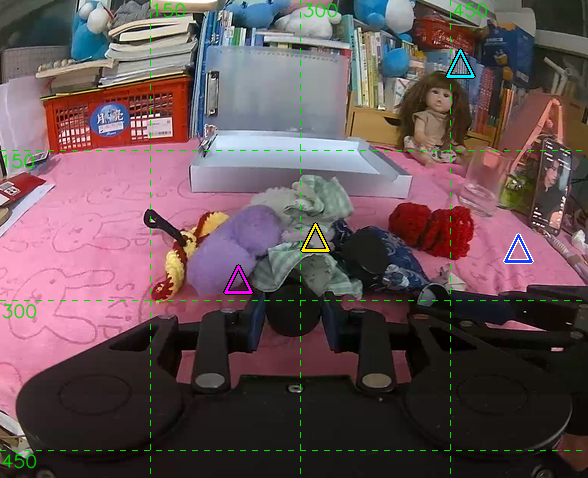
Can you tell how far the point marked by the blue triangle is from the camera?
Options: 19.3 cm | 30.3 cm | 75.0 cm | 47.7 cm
30.3 cm
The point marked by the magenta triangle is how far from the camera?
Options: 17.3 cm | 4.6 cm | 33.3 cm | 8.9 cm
17.3 cm
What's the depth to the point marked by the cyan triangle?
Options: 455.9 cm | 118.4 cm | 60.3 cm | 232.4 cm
60.3 cm
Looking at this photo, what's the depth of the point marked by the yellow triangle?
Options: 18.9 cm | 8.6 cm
18.9 cm
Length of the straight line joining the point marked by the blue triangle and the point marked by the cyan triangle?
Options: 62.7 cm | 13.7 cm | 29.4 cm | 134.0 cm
62.7 cm
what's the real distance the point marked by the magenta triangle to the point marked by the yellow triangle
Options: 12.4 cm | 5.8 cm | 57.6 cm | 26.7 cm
5.8 cm
